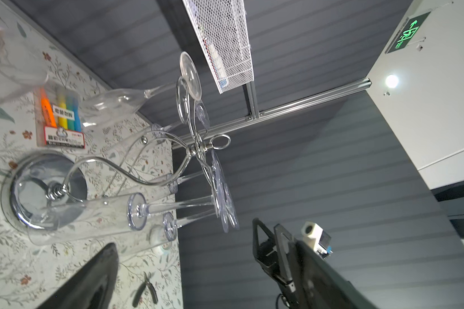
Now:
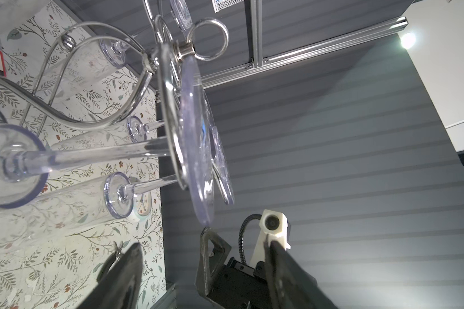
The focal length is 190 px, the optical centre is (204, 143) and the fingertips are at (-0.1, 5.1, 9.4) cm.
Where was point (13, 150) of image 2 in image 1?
[140, 204]
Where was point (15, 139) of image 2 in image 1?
[140, 199]
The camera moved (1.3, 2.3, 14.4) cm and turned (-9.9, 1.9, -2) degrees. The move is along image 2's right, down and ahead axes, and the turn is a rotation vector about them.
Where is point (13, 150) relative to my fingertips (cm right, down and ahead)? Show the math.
Match in image 1: (140, 204)
Lens distortion: small
Corrected for the turn = (140, 204) rotated by (9.9, -1.9, 2) degrees = (134, 168)
Disparity in x = 134 - 13 = 121 px
Pixels from centre = 134 - 204 = -70 px
Depth = (focal length * move right - pixels from centre * move ahead) / disparity = (190 * 1.3 - (-70) * 14.4) / 121 = (247 - (-1008)) / 121 = 1255 / 121 = 10.4 cm
Right of the camera = (x - centre x) * depth / focal length = (13 - 204) * 10.4 / 190 = -10.5 cm
Down from the camera = (y - centre y) * depth / focal length = (150 - 143) * 10.4 / 190 = 0.4 cm
Offset = (right, down, depth) - fingertips = (-10.5, 0.4, 10.4) - (-0.1, 5.1, 9.4) = (-10.4, -4.7, 1.0) cm
Would closing now pinch that exact spot? no
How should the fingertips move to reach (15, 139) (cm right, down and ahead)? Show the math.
Match in image 1: (140, 199)
Lens distortion: small
Corrected for the turn = (140, 199) rotated by (9.9, -1.9, 2) degrees = (134, 163)
Disparity in x = 134 - 15 = 119 px
Pixels from centre = 134 - 204 = -70 px
Depth = (focal length * move right - pixels from centre * move ahead) / disparity = (190 * 1.3 - (-70) * 14.4) / 119 = (247 - (-1008)) / 119 = 1255 / 119 = 10.5 cm
Right of the camera = (x - centre x) * depth / focal length = (15 - 204) * 10.5 / 190 = -10.4 cm
Down from the camera = (y - centre y) * depth / focal length = (139 - 143) * 10.5 / 190 = -0.2 cm
Offset = (right, down, depth) - fingertips = (-10.4, -0.2, 10.5) - (-0.1, 5.1, 9.4) = (-10.3, -5.3, 1.1) cm
Would closing now pinch that exact spot? no
